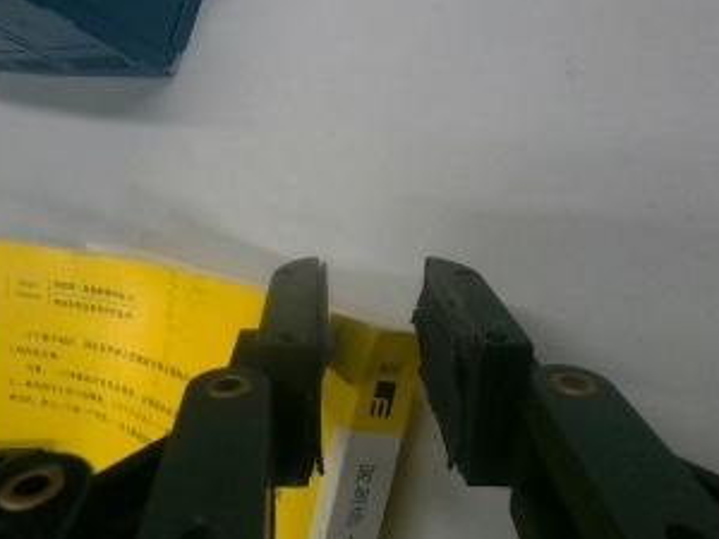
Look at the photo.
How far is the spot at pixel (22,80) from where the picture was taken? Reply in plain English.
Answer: 31.4 centimeters.
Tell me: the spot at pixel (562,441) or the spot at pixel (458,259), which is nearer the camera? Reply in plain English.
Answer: Looks like the spot at pixel (562,441).
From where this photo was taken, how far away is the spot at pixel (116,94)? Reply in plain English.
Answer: It's about 23.7 centimeters away.
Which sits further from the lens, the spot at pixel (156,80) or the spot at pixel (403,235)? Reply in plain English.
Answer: The spot at pixel (156,80) is more distant.
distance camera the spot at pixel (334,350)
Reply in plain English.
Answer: About 9.3 centimeters.
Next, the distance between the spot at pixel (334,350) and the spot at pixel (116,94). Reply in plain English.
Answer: approx 20.6 centimeters
